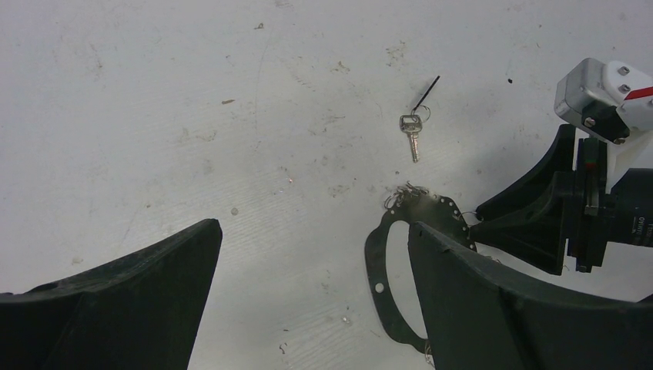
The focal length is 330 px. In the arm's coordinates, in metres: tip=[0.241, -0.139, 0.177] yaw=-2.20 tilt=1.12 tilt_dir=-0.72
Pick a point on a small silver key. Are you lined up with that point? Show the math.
Small silver key: at (413, 138)
Where the gripper would land, going straight down: (288, 246)
Error right in the picture ≈ 0.129 m
Error up in the picture ≈ 0.115 m
Picture right, in the arm's axes = (cos(yaw), sin(yaw)) = (cos(-2.20), sin(-2.20)) = (-0.589, -0.808)
Picture up, in the arm's axes = (-sin(yaw), cos(yaw)) = (0.808, -0.589)
Move = error right × picture right + error up × picture up = 0.129 × (-0.589, -0.808) + 0.115 × (0.808, -0.589) = (0.017, -0.172) m
Target = tip + move = (0.241, -0.139) + (0.017, -0.172) = (0.258, -0.311) m
Distance to move = √(0.017² + (-0.172)²) = 0.173 m
Lined up (within 0.02 m)? 0.173 ≥ 0.02, so no
